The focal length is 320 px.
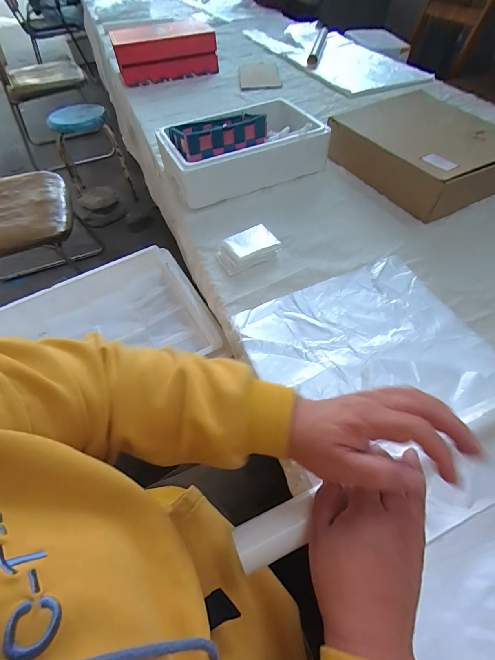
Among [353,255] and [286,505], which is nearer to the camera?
[286,505]

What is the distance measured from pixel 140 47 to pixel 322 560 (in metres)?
1.443

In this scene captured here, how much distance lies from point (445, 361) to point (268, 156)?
0.488 metres

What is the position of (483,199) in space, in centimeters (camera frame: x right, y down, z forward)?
(44.9, -24.8, 61.2)

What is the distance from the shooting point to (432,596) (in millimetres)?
289

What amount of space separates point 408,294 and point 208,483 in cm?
40.9

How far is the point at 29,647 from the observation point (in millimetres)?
143

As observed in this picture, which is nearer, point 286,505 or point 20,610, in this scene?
point 20,610

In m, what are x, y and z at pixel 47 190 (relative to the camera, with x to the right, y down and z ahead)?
(-0.656, -0.457, 1.057)

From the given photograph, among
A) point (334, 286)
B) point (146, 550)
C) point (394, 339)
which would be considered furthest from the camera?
point (334, 286)

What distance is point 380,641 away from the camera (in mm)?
218

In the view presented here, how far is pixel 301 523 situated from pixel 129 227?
1488 millimetres

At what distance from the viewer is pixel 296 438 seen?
0.935 ft

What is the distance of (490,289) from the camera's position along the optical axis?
1.615ft

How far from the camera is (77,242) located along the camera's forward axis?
1476 millimetres

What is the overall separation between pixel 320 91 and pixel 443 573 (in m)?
1.123

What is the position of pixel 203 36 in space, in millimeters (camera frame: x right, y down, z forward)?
(-137, -908, 995)

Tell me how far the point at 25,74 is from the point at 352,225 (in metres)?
2.117

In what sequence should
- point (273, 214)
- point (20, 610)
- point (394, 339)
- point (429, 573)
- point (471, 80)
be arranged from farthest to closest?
point (471, 80) → point (273, 214) → point (394, 339) → point (429, 573) → point (20, 610)

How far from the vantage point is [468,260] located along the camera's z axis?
527mm

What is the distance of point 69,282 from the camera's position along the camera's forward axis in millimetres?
655

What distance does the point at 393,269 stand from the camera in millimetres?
515

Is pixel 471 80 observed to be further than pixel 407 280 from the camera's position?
Yes
